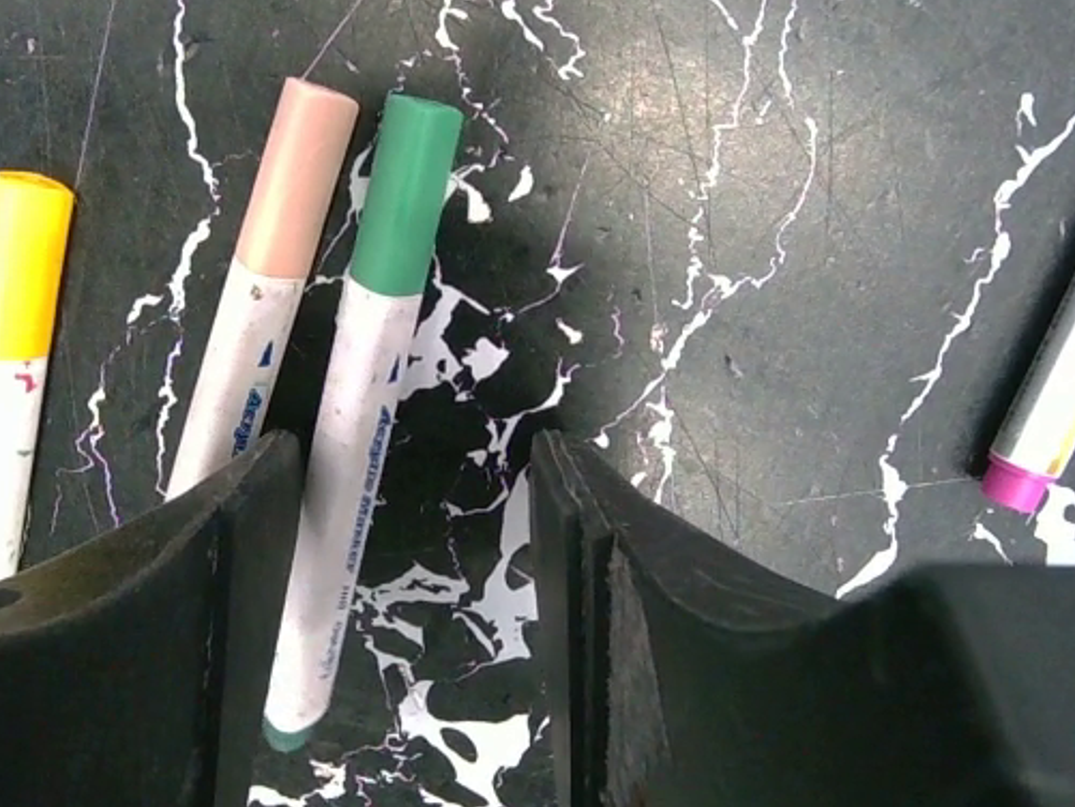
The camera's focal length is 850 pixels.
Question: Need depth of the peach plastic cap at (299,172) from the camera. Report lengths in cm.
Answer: It's about 13.1cm away.

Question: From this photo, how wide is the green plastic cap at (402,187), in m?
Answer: 0.012m or so.

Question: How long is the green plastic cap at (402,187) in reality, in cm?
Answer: It comes to about 3.1cm.

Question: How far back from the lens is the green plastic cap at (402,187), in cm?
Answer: Depth: 13.2cm.

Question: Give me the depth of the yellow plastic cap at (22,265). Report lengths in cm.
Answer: Estimated at 13.8cm.

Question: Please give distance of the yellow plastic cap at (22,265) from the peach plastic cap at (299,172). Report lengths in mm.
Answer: 49mm or so.

